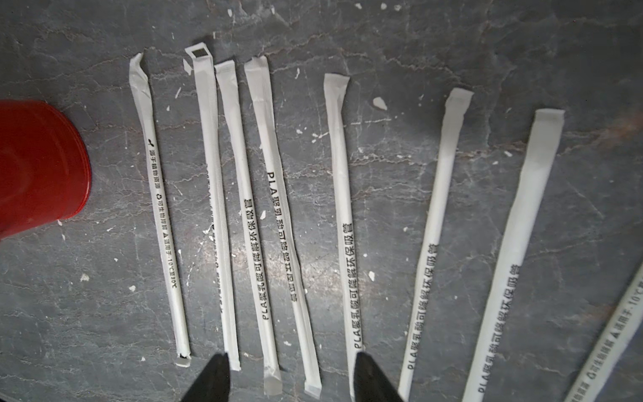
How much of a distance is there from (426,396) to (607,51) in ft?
0.726

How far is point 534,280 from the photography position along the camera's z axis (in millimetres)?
185

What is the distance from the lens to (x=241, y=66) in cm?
17.7

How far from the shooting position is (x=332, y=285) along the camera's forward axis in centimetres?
20.5

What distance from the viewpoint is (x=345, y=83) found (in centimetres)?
16.8

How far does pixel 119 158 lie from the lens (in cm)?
20.5

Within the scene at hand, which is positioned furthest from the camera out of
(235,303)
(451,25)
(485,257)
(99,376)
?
(99,376)

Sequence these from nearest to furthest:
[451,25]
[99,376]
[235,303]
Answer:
[451,25], [235,303], [99,376]

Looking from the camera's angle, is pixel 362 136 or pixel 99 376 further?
pixel 99 376

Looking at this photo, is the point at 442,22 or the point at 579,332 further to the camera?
the point at 579,332

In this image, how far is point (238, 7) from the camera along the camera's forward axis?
0.169 metres

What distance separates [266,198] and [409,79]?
0.112 metres

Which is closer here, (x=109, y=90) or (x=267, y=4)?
(x=267, y=4)

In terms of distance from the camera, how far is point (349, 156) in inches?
7.16

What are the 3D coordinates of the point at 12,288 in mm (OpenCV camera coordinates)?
(-317, 84, 259)

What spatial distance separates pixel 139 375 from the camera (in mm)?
260

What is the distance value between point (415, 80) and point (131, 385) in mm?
354

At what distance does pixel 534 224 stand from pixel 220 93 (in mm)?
206

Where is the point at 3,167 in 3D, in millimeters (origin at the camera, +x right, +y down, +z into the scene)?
(-196, -19, 156)

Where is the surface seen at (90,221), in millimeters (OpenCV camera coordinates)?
(-199, 17, 224)

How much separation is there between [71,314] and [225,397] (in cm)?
27.8

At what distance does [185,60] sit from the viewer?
181 millimetres

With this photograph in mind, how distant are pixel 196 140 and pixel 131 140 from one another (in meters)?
0.055
